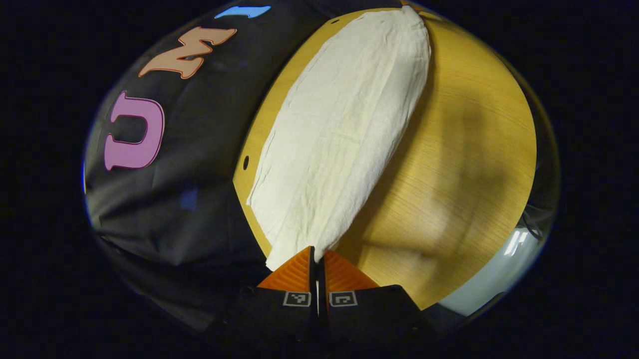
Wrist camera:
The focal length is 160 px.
How far away does the point at [373, 166] sit from the point where this was shot? Approximately 0.123 m.
The point at [345, 255] or the point at [429, 118], farther from camera? The point at [345, 255].
Estimate how far from the lens the point at [402, 211] is. Approximately 0.141 m.
What's the range from the camera to the point at [293, 139]? Approximately 0.317 m.
At what distance from the camera does the point at [417, 224] appear? Approximately 0.128 m.
How far does the camera sit from the point at [225, 272]? Approximately 0.549 m.
